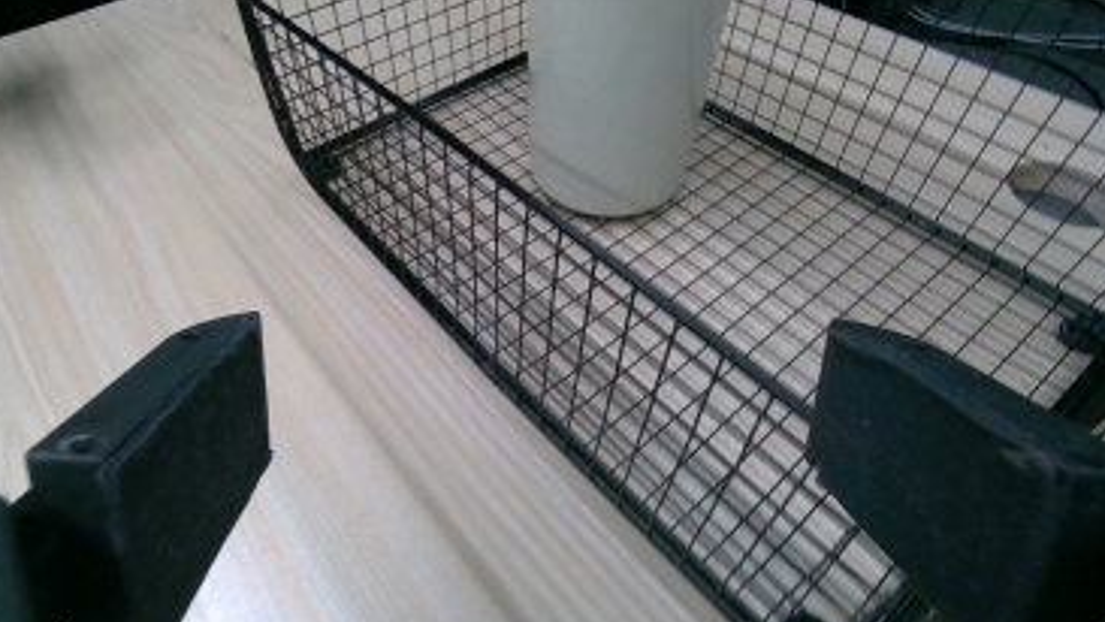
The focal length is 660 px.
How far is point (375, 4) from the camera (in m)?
0.484
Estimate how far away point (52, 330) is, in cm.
29.2
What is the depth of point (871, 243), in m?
0.300
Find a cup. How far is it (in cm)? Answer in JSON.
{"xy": [626, 55], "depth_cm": 24.5}
